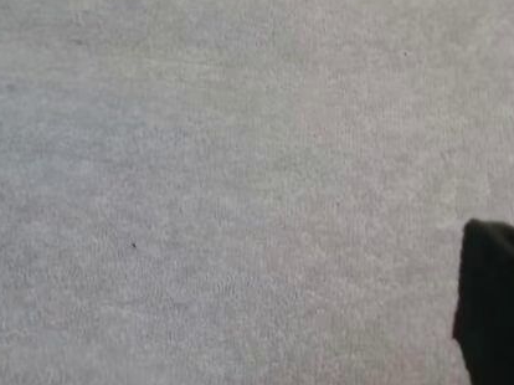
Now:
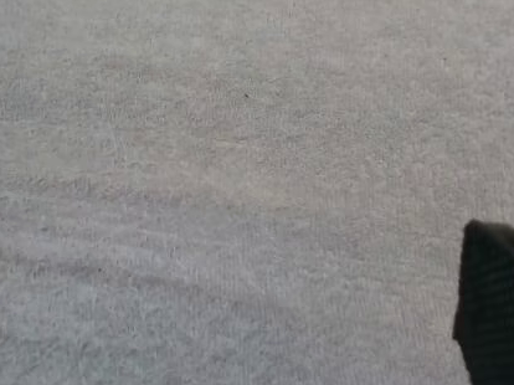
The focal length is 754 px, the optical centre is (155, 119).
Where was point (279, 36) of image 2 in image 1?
[172, 164]
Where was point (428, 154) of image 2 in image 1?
[313, 333]
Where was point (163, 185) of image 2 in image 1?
[42, 367]
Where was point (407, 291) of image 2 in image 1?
out of view
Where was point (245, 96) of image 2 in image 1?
[132, 245]
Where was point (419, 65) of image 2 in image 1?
[311, 210]
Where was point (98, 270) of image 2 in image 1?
out of view
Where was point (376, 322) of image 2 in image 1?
out of view
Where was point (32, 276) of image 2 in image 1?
out of view
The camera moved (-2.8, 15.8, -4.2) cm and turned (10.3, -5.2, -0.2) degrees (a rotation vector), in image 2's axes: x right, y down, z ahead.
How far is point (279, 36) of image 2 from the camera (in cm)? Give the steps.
In image 1: (172, 164)
Lens distortion: small
Corrected for the turn = (172, 164) rotated by (-10.3, 5.2, 0.2) degrees = (242, 304)
Parallax in y = 304 - 36 = 268 px
Pixels from centre = 304 - 119 = 185 px
Depth = (focal length × move down - pixels from centre × move ahead) / parallax = (754 × 15.8 - 185 × (-4.2)) / 268 = (11913.2 - (-777)) / 268 = 12690.2 / 268 = 47.4 cm
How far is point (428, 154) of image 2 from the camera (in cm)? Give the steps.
In image 1: (313, 333)
Lens distortion: small
Corrected for the turn = (313, 333) rotated by (-10.3, 5.2, 0.2) degrees = (400, 498)
Parallax in y = 498 - 154 = 344 px
Pixels from centre = 498 - 119 = 379 px
Depth = (focal length × move down - pixels from centre × move ahead) / parallax = (754 × 15.8 - 379 × (-4.2)) / 344 = (11913.2 - (-1591.8)) / 344 = 13505 / 344 = 39.3 cm
